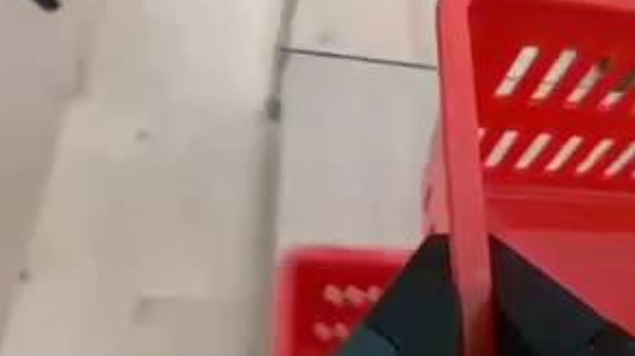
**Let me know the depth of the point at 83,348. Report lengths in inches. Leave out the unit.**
11.5

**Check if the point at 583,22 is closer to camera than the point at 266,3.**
yes

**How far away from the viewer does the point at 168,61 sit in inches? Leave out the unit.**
14.7

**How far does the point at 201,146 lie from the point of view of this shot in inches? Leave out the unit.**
13.8

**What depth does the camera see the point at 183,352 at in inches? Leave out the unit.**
11.7

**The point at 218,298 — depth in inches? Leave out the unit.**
12.3

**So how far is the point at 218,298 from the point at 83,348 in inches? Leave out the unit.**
2.2

